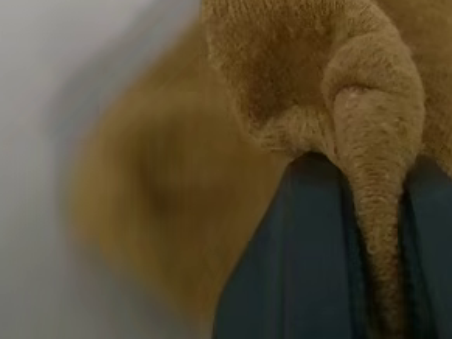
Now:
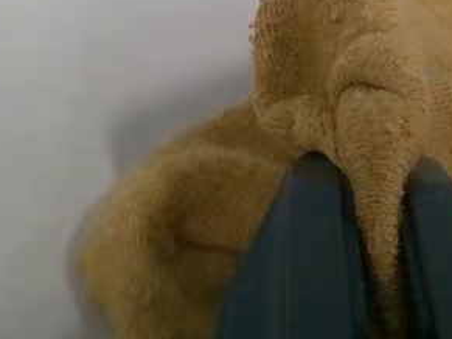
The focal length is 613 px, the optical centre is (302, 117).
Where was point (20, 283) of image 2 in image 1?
[79, 30]
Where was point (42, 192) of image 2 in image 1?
out of view
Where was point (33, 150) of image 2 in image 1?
out of view
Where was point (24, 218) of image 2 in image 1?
out of view
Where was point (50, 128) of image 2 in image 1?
out of view
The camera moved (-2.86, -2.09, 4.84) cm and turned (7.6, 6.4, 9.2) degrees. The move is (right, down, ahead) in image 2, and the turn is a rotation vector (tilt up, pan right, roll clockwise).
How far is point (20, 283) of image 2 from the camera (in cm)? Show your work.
Match in image 1: (79, 30)
Lens distortion: small
Corrected for the turn = (79, 30) rotated by (-7.6, -6.4, -9.2) degrees = (-5, 153)
Shift in y = 153 - 283 = -130 px
Pixels from centre = 153 - 117 = 36 px
Depth = (focal length * move down - pixels from centre * move ahead) / shift = (613 * (-2.09) - 36 * 4.84) / (-130) = (-1281.17 - 174.24) / (-130) = -1455.41 / (-130) = 11.2 cm
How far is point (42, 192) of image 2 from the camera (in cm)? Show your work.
Match in image 1: out of view, so can't triangulate
Depth by eye ≈ 12.5 cm
